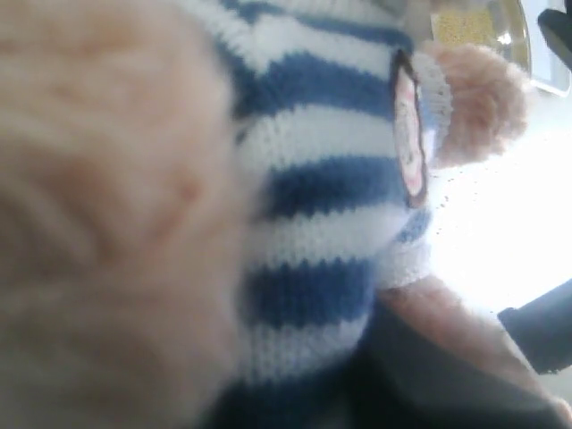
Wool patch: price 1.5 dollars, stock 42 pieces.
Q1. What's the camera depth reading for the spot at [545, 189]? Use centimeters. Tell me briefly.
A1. Around 50.5 cm.

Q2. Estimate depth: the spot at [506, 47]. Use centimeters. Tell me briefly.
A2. About 32.9 cm.

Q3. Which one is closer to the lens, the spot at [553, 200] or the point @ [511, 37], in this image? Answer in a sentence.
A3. The point @ [511, 37] is closer.

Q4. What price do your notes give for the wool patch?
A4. The wool patch is priced at 1.5 dollars.

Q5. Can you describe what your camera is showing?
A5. A fluffy, light brown stuffed toy in a blue and white striped knitted sweater fills most of the view, on a bright pale surface.

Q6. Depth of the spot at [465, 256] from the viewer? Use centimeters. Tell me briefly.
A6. About 39.5 cm from the camera.

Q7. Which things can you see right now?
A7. I can see a fluffy stuffed toy, its striped sweater with a patch on it, part of a rounded container with something yellow in it, and dark gripper parts.

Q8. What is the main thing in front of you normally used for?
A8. It is normally used for cuddling and playing with.

